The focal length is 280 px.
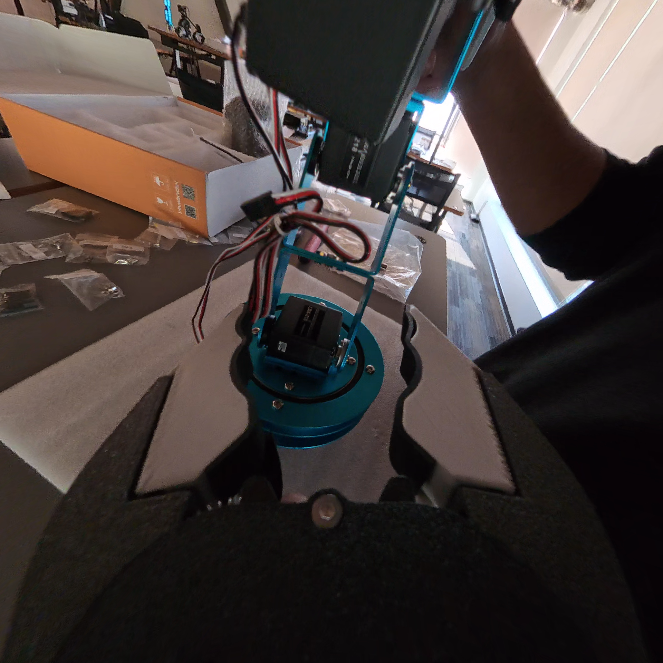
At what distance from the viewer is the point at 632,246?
0.259 m

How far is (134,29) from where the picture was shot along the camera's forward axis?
268.6cm

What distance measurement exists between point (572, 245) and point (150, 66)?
2.660 ft

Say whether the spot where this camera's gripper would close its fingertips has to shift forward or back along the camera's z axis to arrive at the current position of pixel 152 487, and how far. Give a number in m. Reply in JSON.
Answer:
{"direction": "back", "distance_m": 0.094}

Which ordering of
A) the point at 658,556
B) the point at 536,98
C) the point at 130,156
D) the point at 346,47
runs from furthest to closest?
the point at 130,156
the point at 536,98
the point at 658,556
the point at 346,47

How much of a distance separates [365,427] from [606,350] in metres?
0.195

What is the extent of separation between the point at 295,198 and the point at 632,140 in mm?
3380

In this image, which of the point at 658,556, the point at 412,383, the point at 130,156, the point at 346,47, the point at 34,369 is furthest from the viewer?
the point at 130,156

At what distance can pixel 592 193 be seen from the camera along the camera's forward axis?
264 millimetres

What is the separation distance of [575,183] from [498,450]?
0.325 meters

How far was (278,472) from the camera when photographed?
20.0 centimetres

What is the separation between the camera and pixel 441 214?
2336 millimetres

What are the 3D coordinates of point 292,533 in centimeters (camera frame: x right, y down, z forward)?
(-0.7, 3.5, 4.9)

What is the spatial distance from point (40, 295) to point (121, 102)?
443 millimetres

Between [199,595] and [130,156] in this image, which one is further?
[130,156]

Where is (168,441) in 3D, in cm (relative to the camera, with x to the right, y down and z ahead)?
(-4.0, 2.7, 6.8)

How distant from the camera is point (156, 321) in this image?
27.0 cm

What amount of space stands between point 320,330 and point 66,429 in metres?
0.186

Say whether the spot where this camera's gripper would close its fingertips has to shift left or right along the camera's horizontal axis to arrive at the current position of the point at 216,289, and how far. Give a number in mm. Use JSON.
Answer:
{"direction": "left", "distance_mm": 134}

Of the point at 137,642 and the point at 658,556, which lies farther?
the point at 658,556

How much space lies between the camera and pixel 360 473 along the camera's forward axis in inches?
8.63

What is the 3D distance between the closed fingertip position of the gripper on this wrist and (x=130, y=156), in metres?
0.374

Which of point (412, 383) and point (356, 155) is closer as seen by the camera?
point (412, 383)

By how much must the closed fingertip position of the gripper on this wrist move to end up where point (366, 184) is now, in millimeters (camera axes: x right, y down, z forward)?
(19, -67, 0)

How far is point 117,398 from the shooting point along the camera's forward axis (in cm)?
21.1

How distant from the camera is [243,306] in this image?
0.125 metres

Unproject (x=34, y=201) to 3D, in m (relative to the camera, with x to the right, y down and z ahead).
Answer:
(-0.377, -0.166, 0.353)
